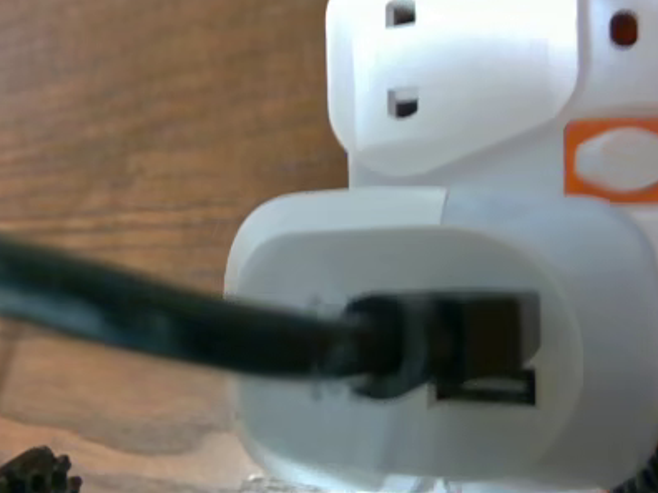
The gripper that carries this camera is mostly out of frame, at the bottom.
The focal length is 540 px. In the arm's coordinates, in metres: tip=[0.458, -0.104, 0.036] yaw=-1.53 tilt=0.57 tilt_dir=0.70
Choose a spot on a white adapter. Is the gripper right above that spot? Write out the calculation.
White adapter: pixel (451, 442)
Where the gripper would land: (311, 478)
Error right in the picture ≈ 0.026 m
Error up in the picture ≈ 0.012 m
Picture right, in the arm's axes = (cos(yaw), sin(yaw)) = (cos(-1.53), sin(-1.53)) = (0.041, -0.999)
Picture up, in the arm's axes = (-sin(yaw), cos(yaw)) = (0.999, 0.041)
Move = error right × picture right + error up × picture up = 0.026 × (0.041, -0.999) + 0.012 × (0.999, 0.041) = (0.013, -0.025) m
Goal = tip + move = (0.458, -0.104) + (0.013, -0.025) = (0.471, -0.129) m
Length of the move = √(0.013² + (-0.025)²) = 0.028 m
Lined up (within 0.02 m)? 0.028 ≥ 0.02, so no
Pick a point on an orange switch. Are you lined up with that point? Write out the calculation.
Orange switch: pixel (625, 158)
Where the gripper would land: (311, 478)
Error right in the picture ≈ 0.052 m
Error up in the picture ≈ 0.058 m
Picture right, in the arm's axes = (cos(yaw), sin(yaw)) = (cos(-1.53), sin(-1.53)) = (0.041, -0.999)
Picture up, in the arm's axes = (-sin(yaw), cos(yaw)) = (0.999, 0.041)
Move = error right × picture right + error up × picture up = 0.052 × (0.041, -0.999) + 0.058 × (0.999, 0.041) = (0.060, -0.050) m
Goal = tip + move = (0.458, -0.104) + (0.060, -0.050) = (0.518, -0.154) m
Length of the move = √(0.060² + (-0.050)²) = 0.078 m
Lined up (within 0.02 m)? 0.078 ≥ 0.02, so no
